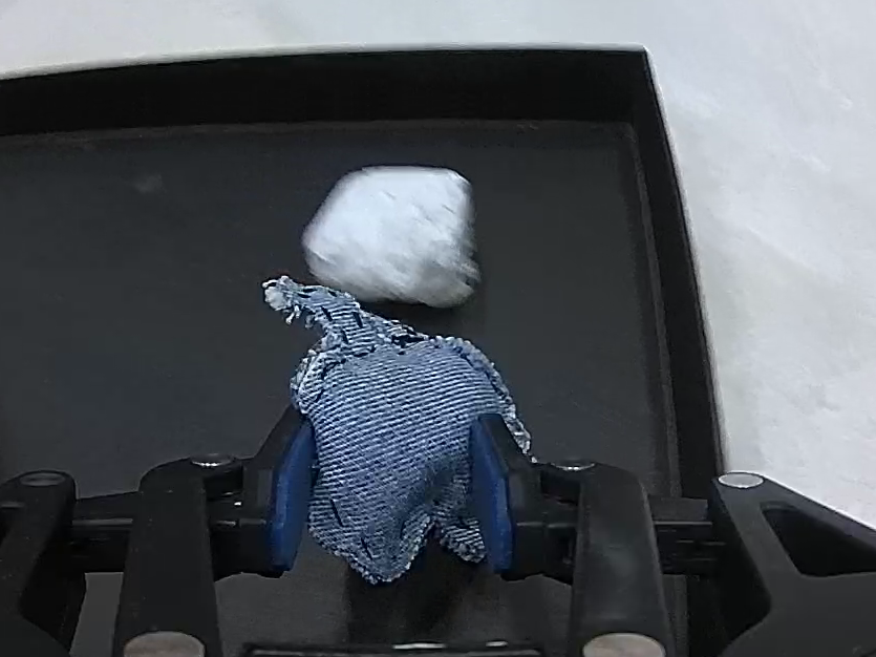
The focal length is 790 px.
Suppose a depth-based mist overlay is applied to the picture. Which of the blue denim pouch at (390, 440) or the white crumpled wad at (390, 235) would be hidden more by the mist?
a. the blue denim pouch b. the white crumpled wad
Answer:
b
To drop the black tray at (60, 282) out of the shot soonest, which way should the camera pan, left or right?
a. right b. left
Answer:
a
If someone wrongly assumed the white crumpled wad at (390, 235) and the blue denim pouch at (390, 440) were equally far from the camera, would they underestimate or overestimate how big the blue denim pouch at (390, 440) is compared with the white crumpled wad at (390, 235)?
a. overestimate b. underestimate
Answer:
a
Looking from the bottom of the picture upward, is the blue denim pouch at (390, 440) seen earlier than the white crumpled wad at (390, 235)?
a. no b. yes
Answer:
b
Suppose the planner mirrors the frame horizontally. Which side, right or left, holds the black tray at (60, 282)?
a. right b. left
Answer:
a
